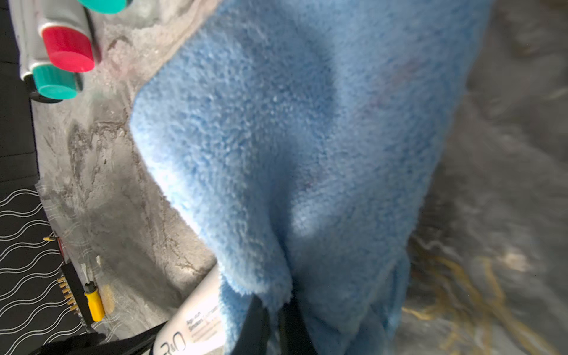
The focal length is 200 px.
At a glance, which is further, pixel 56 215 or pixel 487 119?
pixel 56 215

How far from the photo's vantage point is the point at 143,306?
0.870ft

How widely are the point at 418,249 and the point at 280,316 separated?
59 mm

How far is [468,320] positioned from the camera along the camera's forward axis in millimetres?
74

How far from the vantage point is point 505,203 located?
6.2cm

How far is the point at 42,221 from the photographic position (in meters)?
0.559

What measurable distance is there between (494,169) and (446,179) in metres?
0.012

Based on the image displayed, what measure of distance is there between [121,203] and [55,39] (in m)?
0.146

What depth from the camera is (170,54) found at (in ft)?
0.414

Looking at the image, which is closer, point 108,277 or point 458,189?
point 458,189

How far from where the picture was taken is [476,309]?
0.238 ft

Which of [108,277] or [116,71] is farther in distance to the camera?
[108,277]

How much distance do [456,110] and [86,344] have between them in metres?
0.305

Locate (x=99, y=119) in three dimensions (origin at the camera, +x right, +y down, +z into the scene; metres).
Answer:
(-0.184, -0.053, 0.206)

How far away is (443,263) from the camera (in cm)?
7.5

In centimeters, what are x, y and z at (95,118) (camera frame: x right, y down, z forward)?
(-19.2, -5.5, 21.0)

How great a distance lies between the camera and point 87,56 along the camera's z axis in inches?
6.46
